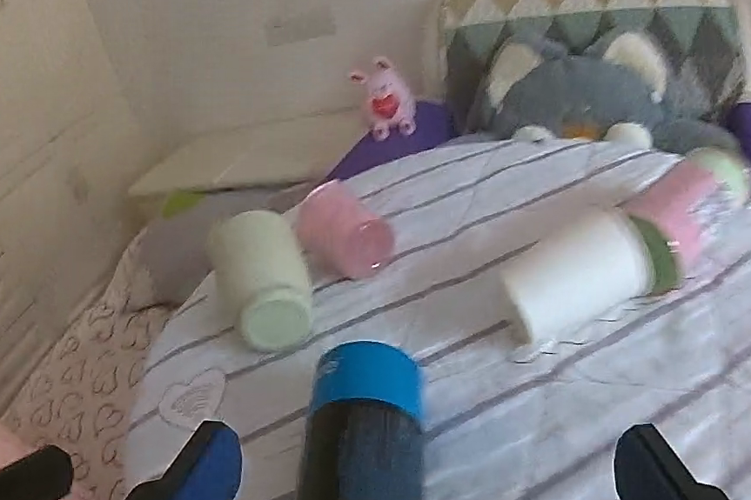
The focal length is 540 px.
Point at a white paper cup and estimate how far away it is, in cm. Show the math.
Position in the image: (591, 267)
Edges: (553, 234), (597, 318)
Size in pixels = √((597 - 553)² + (318 - 234)²) = 95 px
Real size ≈ 6.0 cm
Distance = focal length · real size / size in pixels = 540 · 6.0 / 95 = 34.1 cm
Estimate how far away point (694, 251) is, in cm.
32.5
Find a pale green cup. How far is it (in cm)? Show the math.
Position in the image: (262, 275)
Edges: (222, 296), (306, 265)
Size in pixels = √((306 - 222)² + (296 - 265)²) = 90 px
Real size ≈ 6.9 cm
Distance = focal length · real size / size in pixels = 540 · 6.9 / 90 = 41.4 cm
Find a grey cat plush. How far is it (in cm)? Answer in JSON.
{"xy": [543, 90], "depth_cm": 96.4}
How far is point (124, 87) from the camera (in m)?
1.825
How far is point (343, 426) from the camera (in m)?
0.253
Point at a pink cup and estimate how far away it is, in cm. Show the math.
Position in the image: (335, 228)
Edges: (304, 199), (381, 266)
Size in pixels = √((381 - 304)² + (266 - 199)²) = 102 px
Real size ≈ 8.6 cm
Distance = focal length · real size / size in pixels = 540 · 8.6 / 102 = 45.5 cm
